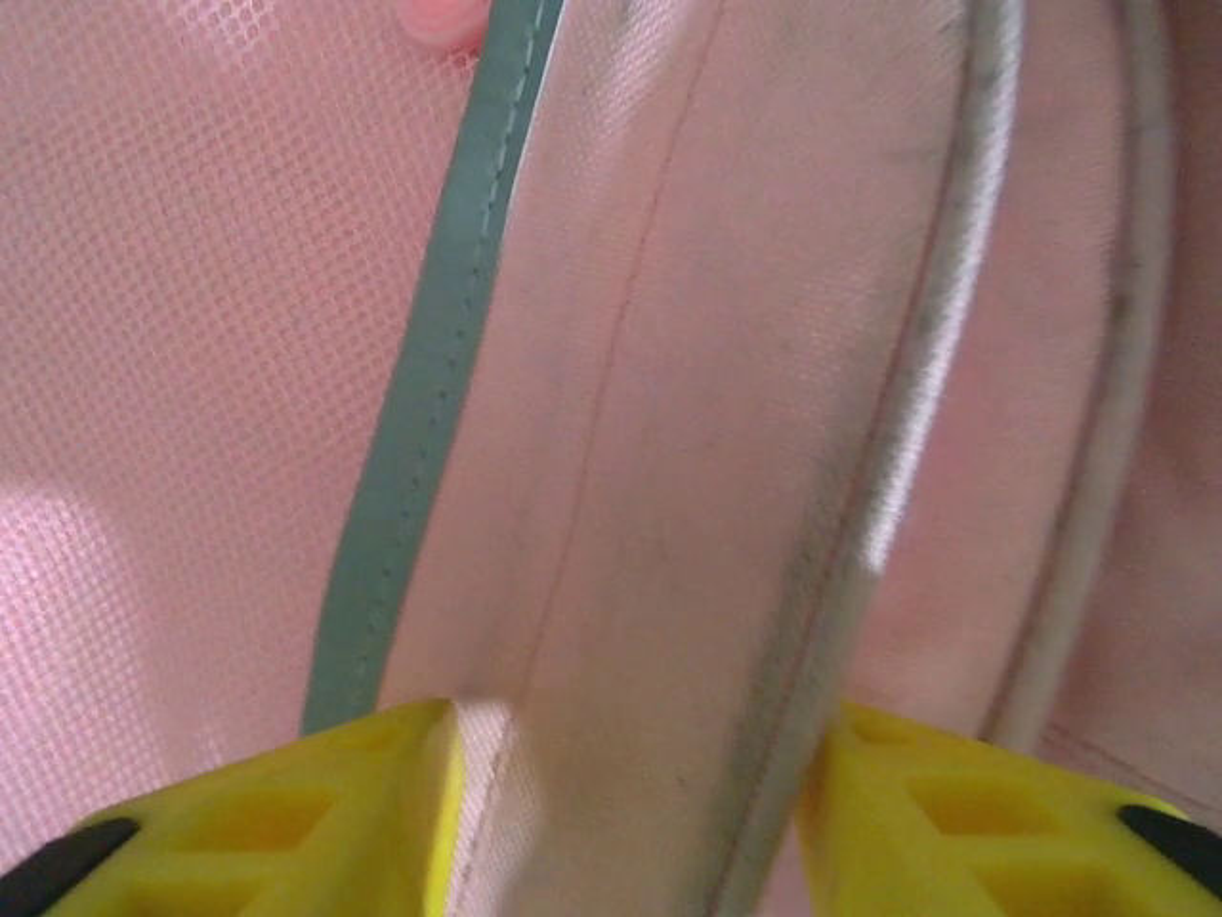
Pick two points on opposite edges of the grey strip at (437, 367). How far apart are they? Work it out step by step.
Physical span ≈ 1.1 cm
Edge pixels: (399, 356), (471, 377)
Apparent span = √((471 - 399)² + (377 - 356)²) = 75 px
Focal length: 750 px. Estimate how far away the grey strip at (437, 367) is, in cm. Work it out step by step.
Distance = focal length · physical span / apparent span = 750 · 1.1 / 75 = 11.0 cm
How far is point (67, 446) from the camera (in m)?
0.11
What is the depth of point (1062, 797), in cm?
6.6
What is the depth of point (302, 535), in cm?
11.4
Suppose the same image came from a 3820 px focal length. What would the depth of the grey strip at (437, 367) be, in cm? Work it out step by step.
Distance = focal length · physical span / apparent span = 3820 · 1.1 / 75 = 56.0 cm
